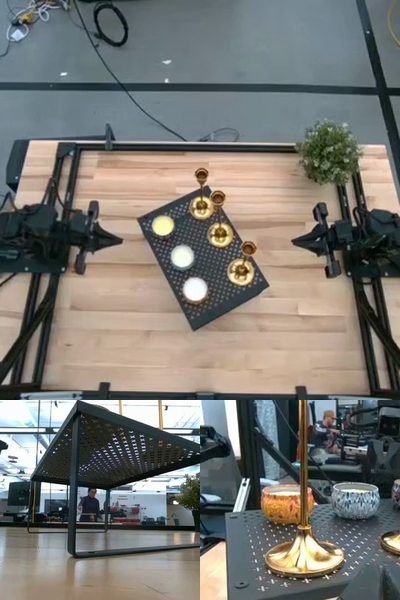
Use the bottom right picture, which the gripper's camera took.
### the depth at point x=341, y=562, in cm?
From the lens, point x=341, y=562 is about 23.2 cm away.

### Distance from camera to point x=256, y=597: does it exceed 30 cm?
Nope

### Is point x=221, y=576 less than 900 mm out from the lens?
Yep

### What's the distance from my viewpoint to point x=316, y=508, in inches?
The depth of point x=316, y=508 is 15.9 in.

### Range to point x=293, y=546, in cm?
The distance between the lens and point x=293, y=546 is 23.8 cm.

